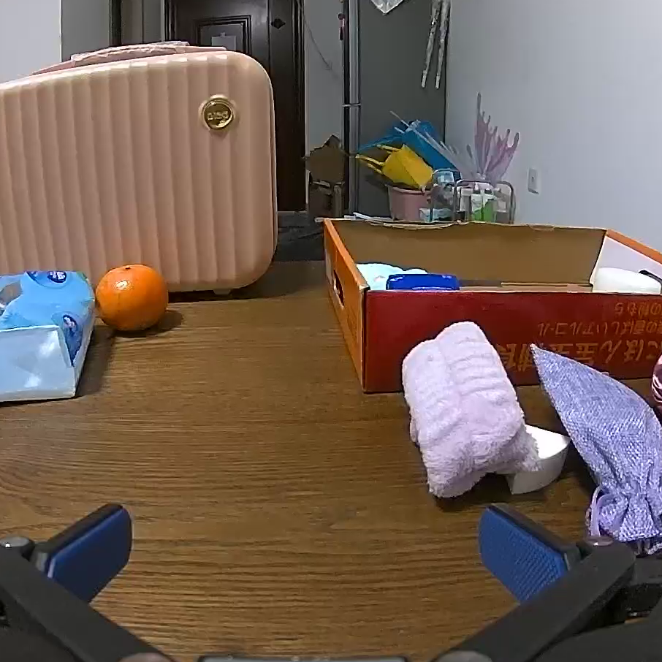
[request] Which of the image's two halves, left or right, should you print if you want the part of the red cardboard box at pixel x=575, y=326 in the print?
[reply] right
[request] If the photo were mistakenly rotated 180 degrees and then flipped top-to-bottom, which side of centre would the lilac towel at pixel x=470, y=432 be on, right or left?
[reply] left
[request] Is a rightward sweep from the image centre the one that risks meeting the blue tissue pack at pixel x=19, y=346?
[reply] no
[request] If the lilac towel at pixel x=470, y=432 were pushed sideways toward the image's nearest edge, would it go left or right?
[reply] right
